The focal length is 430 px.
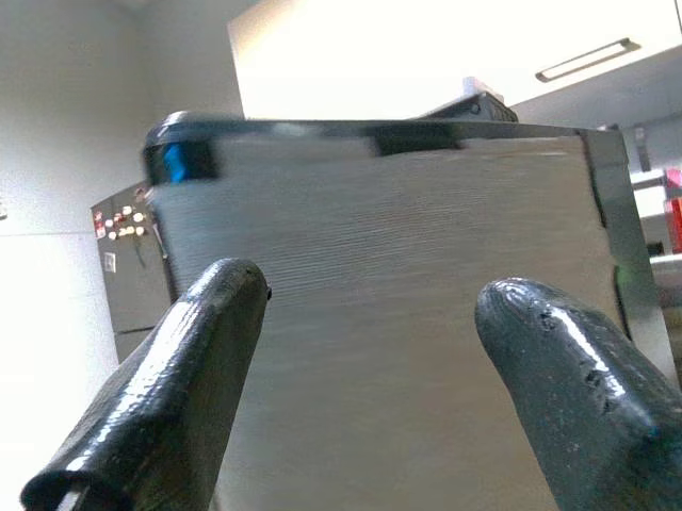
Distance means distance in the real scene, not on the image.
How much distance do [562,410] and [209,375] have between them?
56mm

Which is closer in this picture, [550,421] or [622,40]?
[550,421]

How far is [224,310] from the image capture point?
2.98 inches

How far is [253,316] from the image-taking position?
0.10m

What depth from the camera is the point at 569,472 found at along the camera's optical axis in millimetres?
67

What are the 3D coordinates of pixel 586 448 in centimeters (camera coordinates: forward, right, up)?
(6.3, 3.6, -2.9)

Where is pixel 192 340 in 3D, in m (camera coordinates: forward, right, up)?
(0.066, -0.023, -0.014)

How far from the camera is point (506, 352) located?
8.8 cm

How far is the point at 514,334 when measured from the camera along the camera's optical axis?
8.4 cm

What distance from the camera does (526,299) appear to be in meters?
0.08

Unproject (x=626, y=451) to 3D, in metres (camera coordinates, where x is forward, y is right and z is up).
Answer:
(0.056, 0.037, -0.026)

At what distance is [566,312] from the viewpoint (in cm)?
7.3

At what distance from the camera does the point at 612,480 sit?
5.8 centimetres

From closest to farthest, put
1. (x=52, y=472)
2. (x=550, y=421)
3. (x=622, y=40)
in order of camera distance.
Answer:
(x=52, y=472) < (x=550, y=421) < (x=622, y=40)

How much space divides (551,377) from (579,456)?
0.039 feet

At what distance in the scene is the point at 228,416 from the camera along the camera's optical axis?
0.08 metres

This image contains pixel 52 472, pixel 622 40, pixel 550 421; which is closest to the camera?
pixel 52 472

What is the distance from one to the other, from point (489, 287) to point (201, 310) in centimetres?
6.3

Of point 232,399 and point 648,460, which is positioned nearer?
point 648,460

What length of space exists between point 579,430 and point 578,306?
0.02 metres
